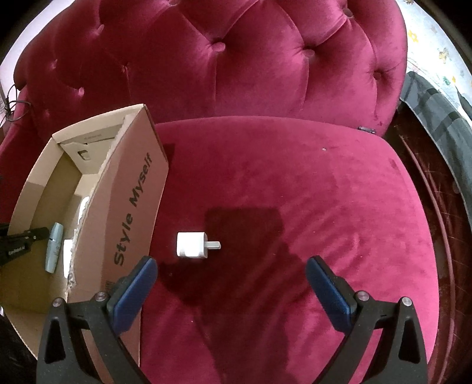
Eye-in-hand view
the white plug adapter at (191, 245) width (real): 2.7 cm.
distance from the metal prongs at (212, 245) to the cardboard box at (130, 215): 9.1 cm.
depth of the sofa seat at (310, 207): 22.4 cm.
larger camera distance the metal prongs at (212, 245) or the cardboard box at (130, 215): The metal prongs.
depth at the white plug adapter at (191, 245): 18.1 cm.
